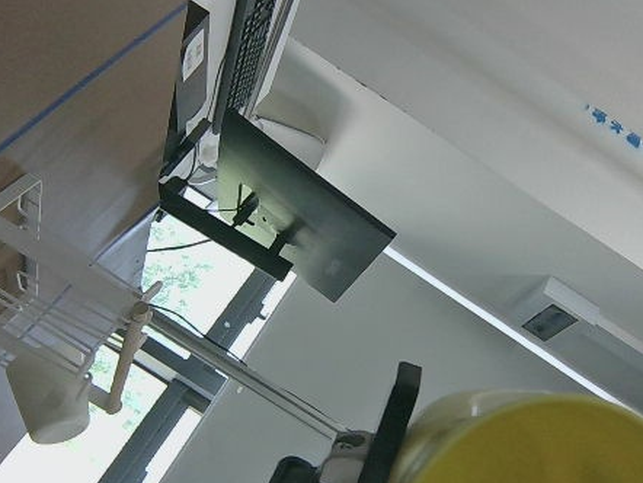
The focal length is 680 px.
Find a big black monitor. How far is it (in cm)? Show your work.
Location: (290, 220)
Endpoints: (218, 174), (356, 278)
Apparent size = √((356 − 218)² + (278 − 174)²) = 173 px
Physical size ≈ 31.1 cm
Distance = focal length × physical size / apparent size = 680 × 31.1 / 173 = 122.2 cm
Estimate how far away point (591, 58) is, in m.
2.700
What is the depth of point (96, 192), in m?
0.826
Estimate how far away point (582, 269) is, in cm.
255.4
